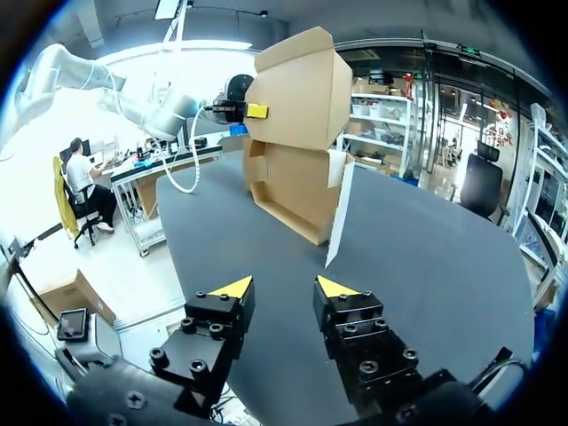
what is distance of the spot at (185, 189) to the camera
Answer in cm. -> 49.4 centimeters
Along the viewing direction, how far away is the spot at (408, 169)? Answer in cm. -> 226.7 centimeters
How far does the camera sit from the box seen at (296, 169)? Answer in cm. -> 32.5 centimeters
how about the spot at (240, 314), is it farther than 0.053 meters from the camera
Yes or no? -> yes
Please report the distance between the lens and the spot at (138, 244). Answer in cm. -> 118.0 centimeters
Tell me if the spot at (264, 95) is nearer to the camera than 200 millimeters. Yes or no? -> no
